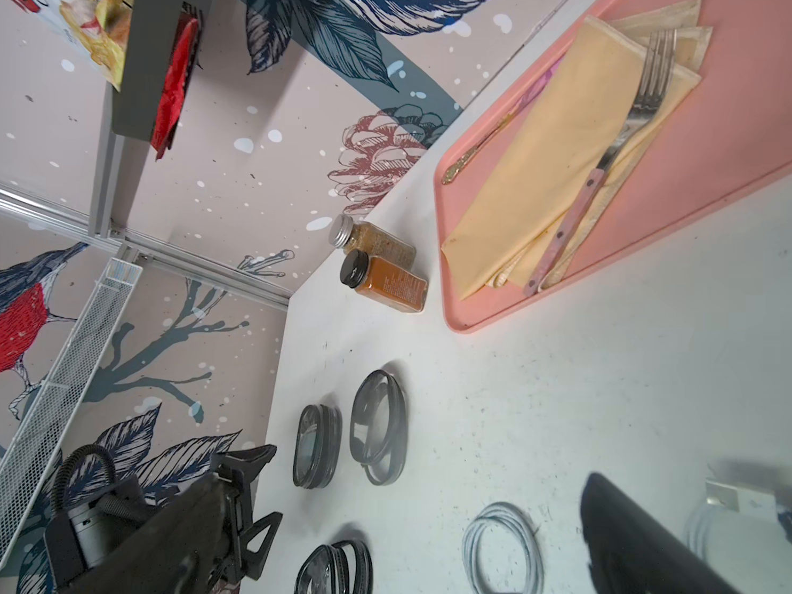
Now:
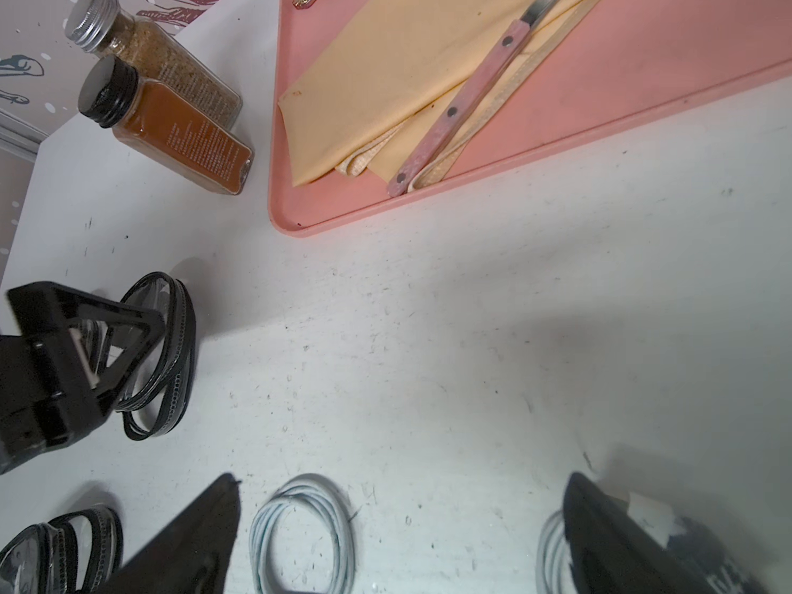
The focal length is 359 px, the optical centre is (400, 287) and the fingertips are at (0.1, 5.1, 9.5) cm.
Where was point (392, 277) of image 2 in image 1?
[537, 352]
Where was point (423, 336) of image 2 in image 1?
[567, 391]
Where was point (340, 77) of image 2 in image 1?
[480, 225]
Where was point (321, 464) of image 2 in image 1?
[506, 494]
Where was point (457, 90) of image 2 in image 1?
[561, 219]
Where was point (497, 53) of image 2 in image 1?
[585, 190]
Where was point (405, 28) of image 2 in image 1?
[519, 185]
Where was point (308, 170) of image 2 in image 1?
[467, 288]
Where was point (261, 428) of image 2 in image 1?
[459, 472]
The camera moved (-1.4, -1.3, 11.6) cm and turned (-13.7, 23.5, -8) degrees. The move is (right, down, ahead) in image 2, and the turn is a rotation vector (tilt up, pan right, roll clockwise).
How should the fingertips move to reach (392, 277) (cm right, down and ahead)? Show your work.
Same point in image 1: (537, 352)
Lens distortion: small, but non-square pixels can throw off triangulation
Estimated depth ≈ 21.9 cm
Right of the camera = (x - centre x) · depth / focal length = (392 - 400) · 21.9 / 359 = -0.5 cm
Down from the camera = (y - centre y) · depth / focal length = (277 - 287) · 21.9 / 359 = -0.6 cm
Offset = (right, down, depth) - fingertips = (-0.5, -0.6, 21.9) - (0.1, 5.1, 9.5) = (-0.6, -5.7, 12.4) cm
Would the fingertips close on that exact spot? no
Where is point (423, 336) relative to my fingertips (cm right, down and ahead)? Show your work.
Same point in image 1: (567, 391)
Lens distortion: small, but non-square pixels can throw off triangulation
Estimated depth ≈ 20.0 cm
Right of the camera = (x - centre x) · depth / focal length = (423 - 400) · 20.0 / 359 = 1.3 cm
Down from the camera = (y - centre y) · depth / focal length = (336 - 287) · 20.0 / 359 = 2.7 cm
Offset = (right, down, depth) - fingertips = (1.3, 2.7, 20.0) - (0.1, 5.1, 9.5) = (1.2, -2.4, 10.5) cm
Would the fingertips close on that exact spot? no
